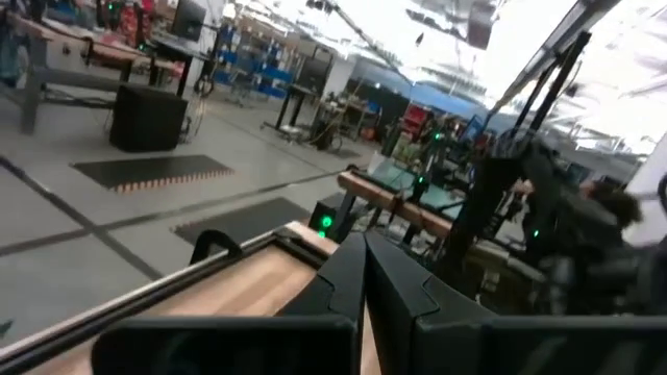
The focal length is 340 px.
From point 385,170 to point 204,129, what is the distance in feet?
11.739

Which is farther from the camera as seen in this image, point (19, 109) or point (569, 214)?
point (19, 109)

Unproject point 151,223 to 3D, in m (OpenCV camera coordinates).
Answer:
(-1.243, 0.223, 2.267)

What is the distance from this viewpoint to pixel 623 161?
457.6 centimetres

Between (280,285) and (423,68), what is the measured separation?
5.417 metres

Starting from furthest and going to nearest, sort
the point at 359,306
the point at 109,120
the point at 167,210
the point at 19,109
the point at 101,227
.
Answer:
the point at 109,120 > the point at 19,109 > the point at 167,210 > the point at 101,227 > the point at 359,306

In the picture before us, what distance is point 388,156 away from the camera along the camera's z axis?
218.6 centimetres

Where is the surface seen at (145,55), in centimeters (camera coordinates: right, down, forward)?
(-196.4, -139.3, 345.2)

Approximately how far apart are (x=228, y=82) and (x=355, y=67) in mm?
2268

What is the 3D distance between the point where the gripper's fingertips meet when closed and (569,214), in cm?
42.5

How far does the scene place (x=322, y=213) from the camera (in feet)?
7.801

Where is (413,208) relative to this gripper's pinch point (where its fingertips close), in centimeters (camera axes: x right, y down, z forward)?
(39.7, 7.7, 166.1)

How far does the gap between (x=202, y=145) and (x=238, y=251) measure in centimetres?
387.4

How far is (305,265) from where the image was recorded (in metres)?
0.812

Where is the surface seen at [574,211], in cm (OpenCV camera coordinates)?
(30.1, 2.7, 42.0)

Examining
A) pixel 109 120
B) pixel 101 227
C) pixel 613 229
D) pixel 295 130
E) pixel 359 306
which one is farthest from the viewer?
pixel 295 130

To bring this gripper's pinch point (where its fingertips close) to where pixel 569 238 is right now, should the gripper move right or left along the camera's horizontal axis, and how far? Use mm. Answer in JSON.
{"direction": "right", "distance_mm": 279}

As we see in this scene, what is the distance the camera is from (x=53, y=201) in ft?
6.802

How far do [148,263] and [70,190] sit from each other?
2.987 ft

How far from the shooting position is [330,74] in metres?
5.819

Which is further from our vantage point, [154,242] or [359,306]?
[154,242]

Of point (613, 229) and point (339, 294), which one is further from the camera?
point (613, 229)

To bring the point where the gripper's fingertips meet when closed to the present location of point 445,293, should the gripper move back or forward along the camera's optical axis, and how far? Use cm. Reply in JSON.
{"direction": "back", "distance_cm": 4.3}

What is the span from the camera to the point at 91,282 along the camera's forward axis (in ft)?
5.264

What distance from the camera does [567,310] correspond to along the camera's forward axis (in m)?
0.384

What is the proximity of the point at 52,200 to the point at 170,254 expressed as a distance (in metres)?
0.829

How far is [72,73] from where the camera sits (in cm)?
295.6
